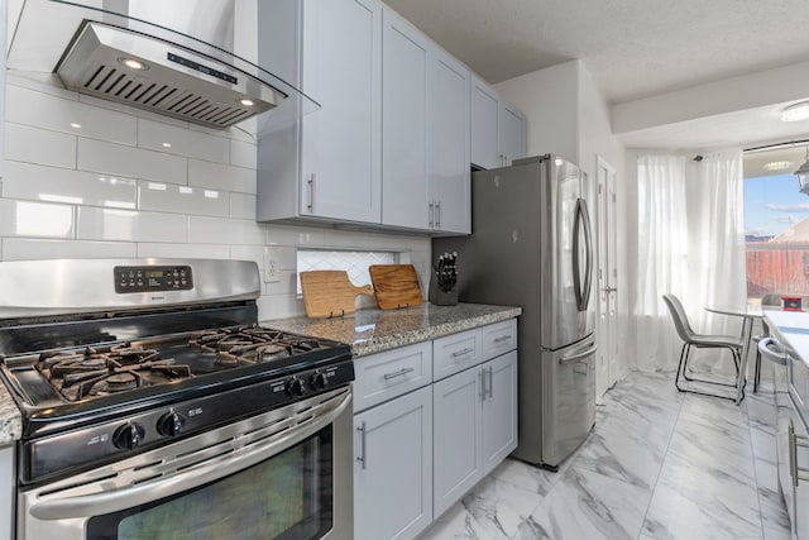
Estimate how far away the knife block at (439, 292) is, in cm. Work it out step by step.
Endpoints: (434, 273), (434, 305)
Physical size ≈ 18.9 cm
Size in pixels = 305 - 273 = 32 px
Focal length ≈ 410 px
Distance = focal length · physical size / size in pixels = 410 · 18.9 / 32 = 242.2 cm
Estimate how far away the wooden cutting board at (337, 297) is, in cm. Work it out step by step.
Endpoints: (301, 294), (374, 294)
Physical size ≈ 33.8 cm
Size in pixels = 374 - 301 = 73 px
Distance = focal length · physical size / size in pixels = 410 · 33.8 / 73 = 189.8 cm
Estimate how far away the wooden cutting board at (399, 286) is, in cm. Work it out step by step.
Endpoints: (372, 286), (421, 287)
Physical size ≈ 27.9 cm
Size in pixels = √((421 - 372)² + (287 - 286)²) = 49 px
Distance = focal length · physical size / size in pixels = 410 · 27.9 / 49 = 233.4 cm
